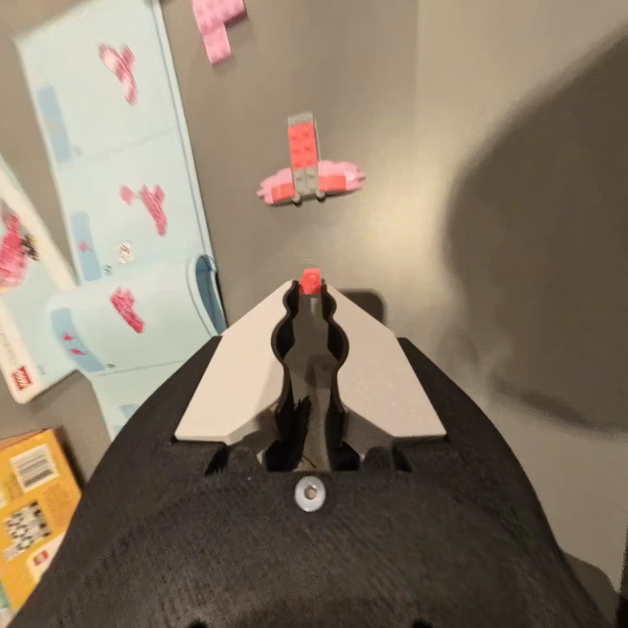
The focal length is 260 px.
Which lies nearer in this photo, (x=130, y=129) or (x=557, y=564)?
(x=557, y=564)

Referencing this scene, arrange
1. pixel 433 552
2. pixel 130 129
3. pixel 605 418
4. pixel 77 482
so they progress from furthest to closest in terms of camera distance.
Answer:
pixel 77 482 > pixel 130 129 > pixel 605 418 > pixel 433 552

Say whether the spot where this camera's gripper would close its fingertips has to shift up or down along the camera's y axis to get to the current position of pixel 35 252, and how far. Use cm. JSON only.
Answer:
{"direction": "up", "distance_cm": 3.8}

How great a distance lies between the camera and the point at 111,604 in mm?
38

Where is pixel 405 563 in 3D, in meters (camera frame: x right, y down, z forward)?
(0.015, 0.040, 0.042)

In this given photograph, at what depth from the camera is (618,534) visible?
169 millimetres

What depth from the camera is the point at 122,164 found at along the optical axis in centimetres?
19.8

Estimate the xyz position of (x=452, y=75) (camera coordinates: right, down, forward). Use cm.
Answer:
(7.8, -13.4, 14.8)

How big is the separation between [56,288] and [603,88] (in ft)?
1.296

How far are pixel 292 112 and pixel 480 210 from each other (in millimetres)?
132

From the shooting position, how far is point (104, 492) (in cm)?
5.3

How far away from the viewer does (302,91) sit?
0.545 feet

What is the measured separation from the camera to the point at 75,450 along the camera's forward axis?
259mm

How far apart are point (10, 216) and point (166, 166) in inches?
6.28

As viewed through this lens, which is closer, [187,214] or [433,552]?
[433,552]

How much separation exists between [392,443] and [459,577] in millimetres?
25

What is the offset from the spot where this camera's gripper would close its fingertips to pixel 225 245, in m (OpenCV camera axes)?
(-0.065, -0.035, 0.041)

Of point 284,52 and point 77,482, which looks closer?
point 284,52

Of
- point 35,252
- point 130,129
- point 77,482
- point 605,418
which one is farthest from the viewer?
point 77,482

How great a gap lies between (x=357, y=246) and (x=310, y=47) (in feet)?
0.405

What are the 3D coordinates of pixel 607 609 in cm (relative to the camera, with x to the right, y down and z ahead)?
(19.9, 20.0, 17.9)

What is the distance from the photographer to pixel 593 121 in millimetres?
139

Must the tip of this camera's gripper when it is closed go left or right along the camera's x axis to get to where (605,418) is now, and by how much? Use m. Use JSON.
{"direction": "right", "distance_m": 0.177}

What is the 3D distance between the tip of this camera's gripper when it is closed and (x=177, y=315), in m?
0.096

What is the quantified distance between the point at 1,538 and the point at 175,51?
1.293 feet

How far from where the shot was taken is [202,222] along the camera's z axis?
19.1 cm

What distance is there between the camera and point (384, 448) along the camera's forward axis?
0.064 meters
